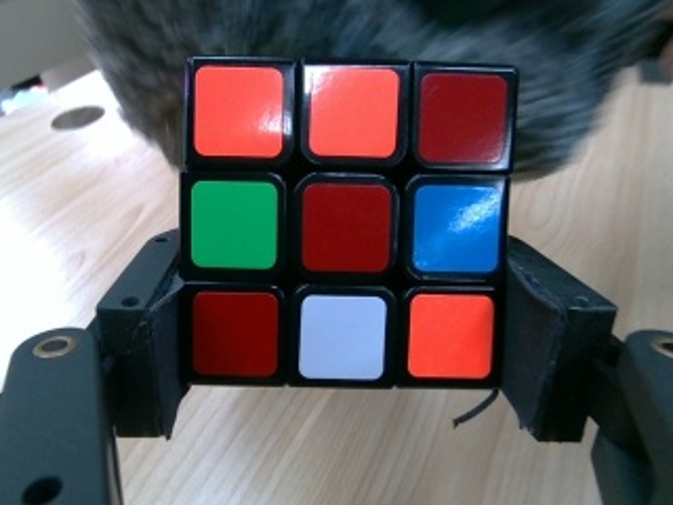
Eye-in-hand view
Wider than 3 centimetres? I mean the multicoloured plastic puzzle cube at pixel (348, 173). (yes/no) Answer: Yes
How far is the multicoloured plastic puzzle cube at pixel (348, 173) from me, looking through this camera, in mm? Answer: 81 millimetres
